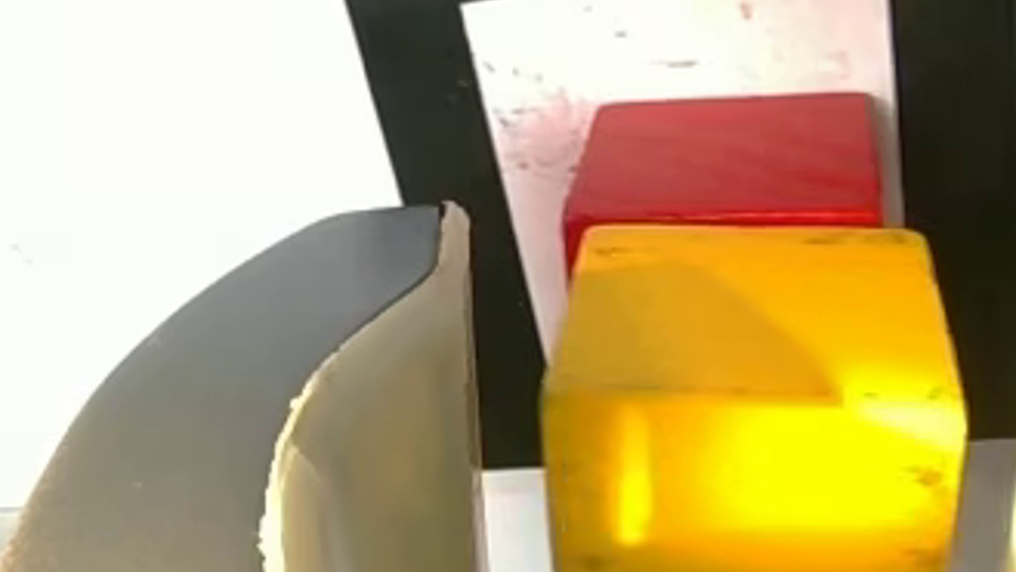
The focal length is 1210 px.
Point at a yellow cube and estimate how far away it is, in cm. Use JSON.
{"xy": [755, 403], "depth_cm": 11.5}
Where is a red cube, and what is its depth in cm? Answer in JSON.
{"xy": [714, 162], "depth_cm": 16.1}
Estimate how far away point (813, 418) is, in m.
0.11
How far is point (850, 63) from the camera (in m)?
0.17
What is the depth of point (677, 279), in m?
0.13
